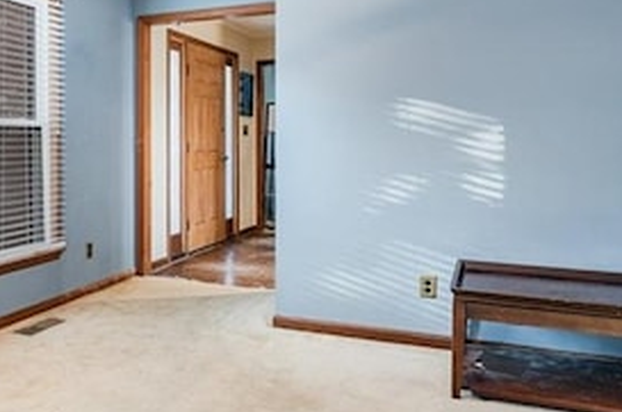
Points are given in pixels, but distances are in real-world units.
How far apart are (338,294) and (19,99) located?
2.25 metres

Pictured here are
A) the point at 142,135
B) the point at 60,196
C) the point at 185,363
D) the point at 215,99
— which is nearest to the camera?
the point at 185,363

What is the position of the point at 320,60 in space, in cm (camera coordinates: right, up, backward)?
(3, 84, -371)

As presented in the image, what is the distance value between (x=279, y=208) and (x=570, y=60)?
167 centimetres

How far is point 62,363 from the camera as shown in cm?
305

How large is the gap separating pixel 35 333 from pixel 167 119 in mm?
2532

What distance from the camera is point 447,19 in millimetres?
3499

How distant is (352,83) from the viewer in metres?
3.67

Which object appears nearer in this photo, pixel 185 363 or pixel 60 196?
pixel 185 363

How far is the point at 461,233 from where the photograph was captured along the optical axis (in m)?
3.57

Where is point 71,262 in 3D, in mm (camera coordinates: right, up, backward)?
(-1640, -394, -4214)

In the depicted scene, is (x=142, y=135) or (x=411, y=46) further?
(x=142, y=135)

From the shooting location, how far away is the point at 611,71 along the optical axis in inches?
132

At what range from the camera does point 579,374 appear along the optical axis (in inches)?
128

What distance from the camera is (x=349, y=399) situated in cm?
290

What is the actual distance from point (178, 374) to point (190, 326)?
0.78 m

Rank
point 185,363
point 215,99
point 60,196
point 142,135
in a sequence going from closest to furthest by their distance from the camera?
1. point 185,363
2. point 60,196
3. point 142,135
4. point 215,99

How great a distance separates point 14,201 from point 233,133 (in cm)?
352

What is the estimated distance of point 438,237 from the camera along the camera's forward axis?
142 inches

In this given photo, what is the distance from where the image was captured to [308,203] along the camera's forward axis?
12.5ft

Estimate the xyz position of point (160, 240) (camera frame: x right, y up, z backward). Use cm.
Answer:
(-131, -29, -543)

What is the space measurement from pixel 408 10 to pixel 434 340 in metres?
1.74

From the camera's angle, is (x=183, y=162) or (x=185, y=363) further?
(x=183, y=162)
